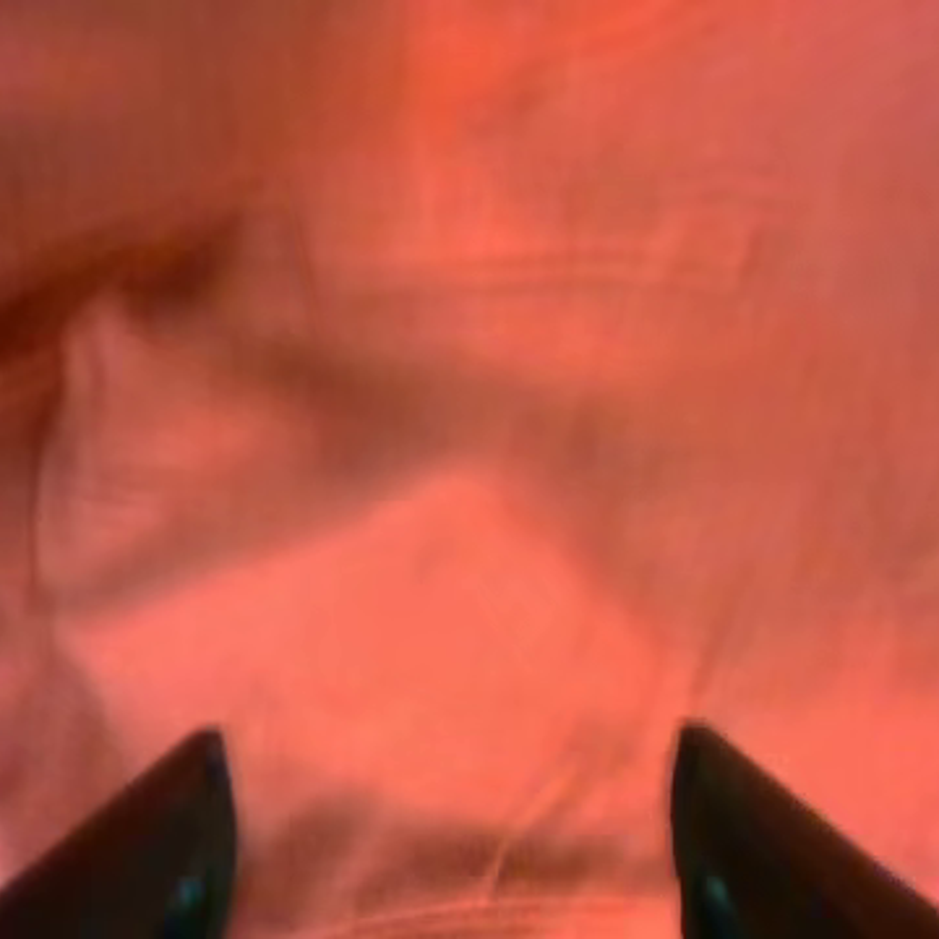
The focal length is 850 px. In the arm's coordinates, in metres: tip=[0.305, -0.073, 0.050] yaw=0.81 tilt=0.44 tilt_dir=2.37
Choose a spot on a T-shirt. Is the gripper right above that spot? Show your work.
T-shirt: at (431, 389)
Going straight down, the gripper lands at: (449, 652)
Error right in the picture ≈ -0.004 m
Error up in the picture ≈ 0.048 m
Picture right, in the arm's axes = (cos(yaw), sin(yaw)) = (cos(0.81), sin(0.81)) = (0.689, 0.724)
Picture up, in the arm's axes = (-sin(yaw), cos(yaw)) = (-0.724, 0.689)
Move = error right × picture right + error up × picture up = -0.004 × (0.689, 0.724) + 0.048 × (-0.724, 0.689) = (-0.038, 0.030) m
Goal = tip + move = (0.305, -0.073) + (-0.038, 0.030) = (0.267, -0.043) m
Distance to move = √((-0.038)² + 0.030²) = 0.048 m
Lined up (within 0.02 m)? 0.048 ≥ 0.02, so no
